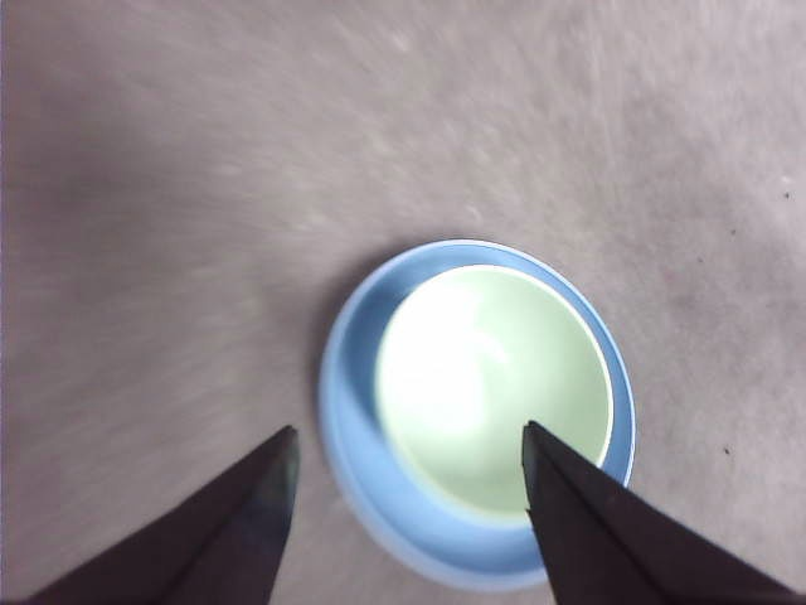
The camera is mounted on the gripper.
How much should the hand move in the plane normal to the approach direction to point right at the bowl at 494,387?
5.1 cm to the right, 10.6 cm down
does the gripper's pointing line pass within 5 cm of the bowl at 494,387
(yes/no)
No
